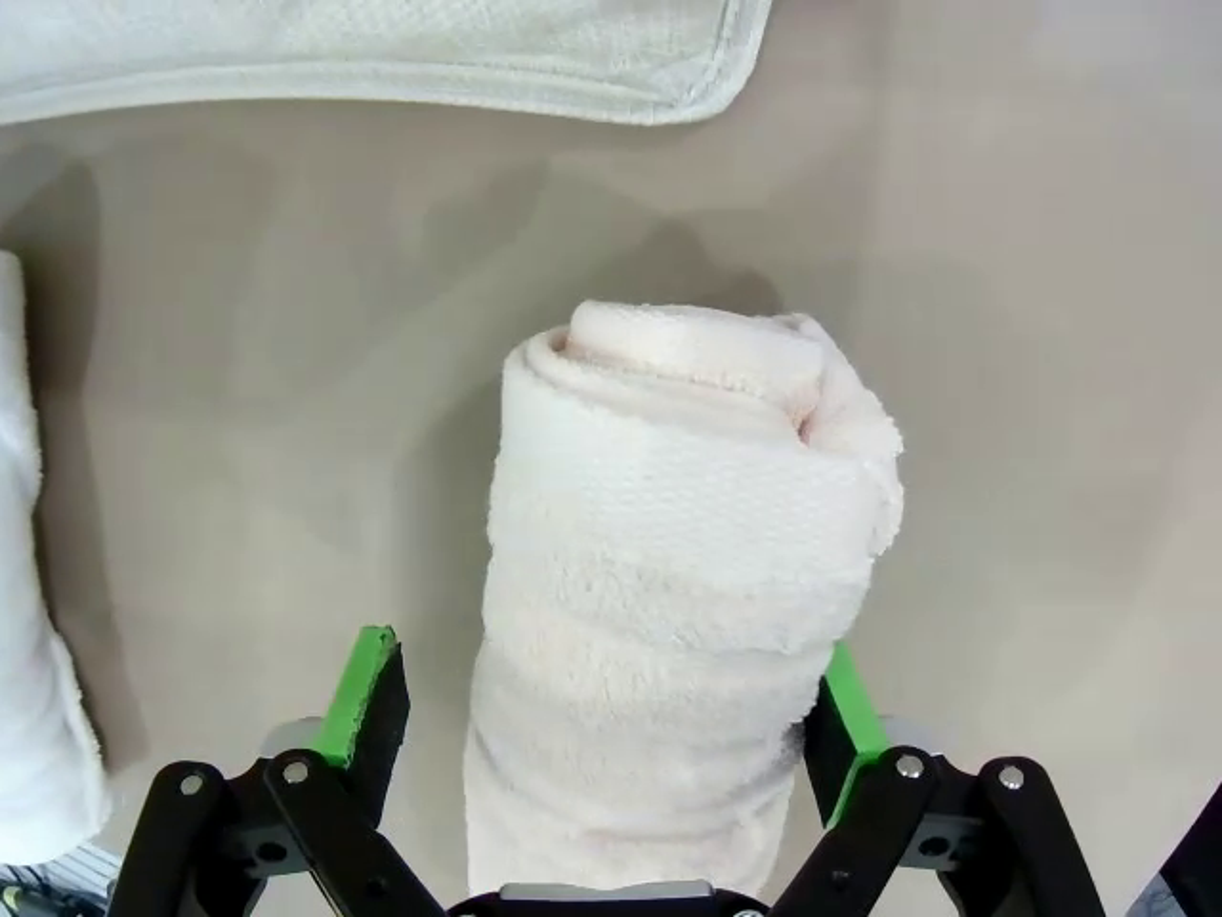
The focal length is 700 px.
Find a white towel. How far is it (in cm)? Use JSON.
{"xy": [697, 497], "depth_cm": 9.8}
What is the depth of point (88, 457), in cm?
17.1
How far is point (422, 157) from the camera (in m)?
0.14
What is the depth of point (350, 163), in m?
0.15
